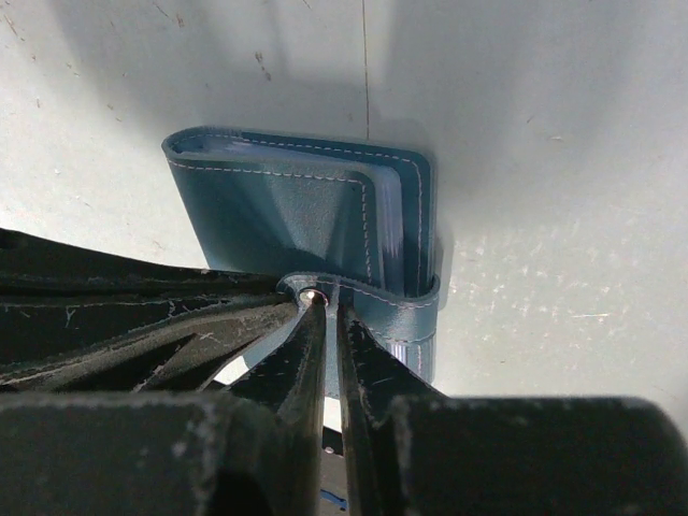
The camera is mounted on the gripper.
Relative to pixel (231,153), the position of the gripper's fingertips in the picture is lower.
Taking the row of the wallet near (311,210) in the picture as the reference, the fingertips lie below it.
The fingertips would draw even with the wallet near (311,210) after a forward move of 0.4 in.
